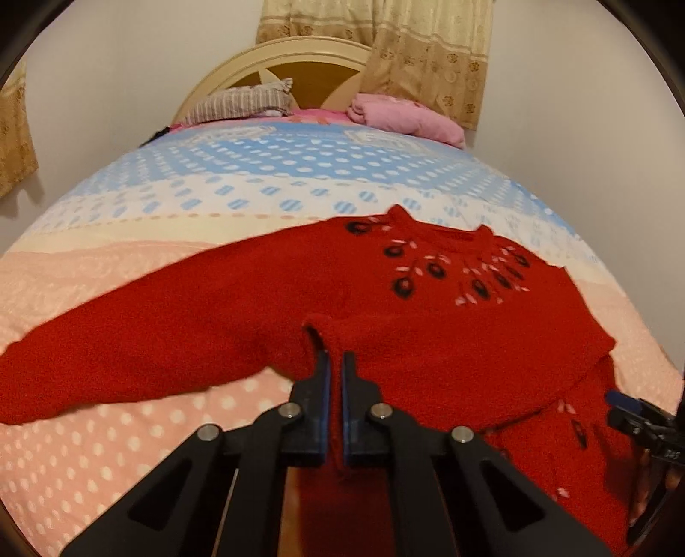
Along the optical axis, what's the offset from the point at [284, 309] to the point at [205, 103]? Say it as you would aloud. eighty-five centimetres
Along the optical axis, what's the offset from the point at [508, 217] to the point at [165, 97]? Say it as you would aloud. seventy-two centimetres
Along the optical axis, what's the offset from the point at [442, 179] to the point at [314, 101]? Say it as you would aloud. seventy-six centimetres
what is distance between the point at [287, 164] and the point at [442, 179]
Say it as you would aloud. thirty-five centimetres
In this picture, how far from the camera is the point at [287, 164]? Say it as you would aloud. forty-eight centimetres
How far apart, point to point, are the point at [508, 217] and the point at [314, 101]? Say it as you would aloud. one hundred forty-two centimetres
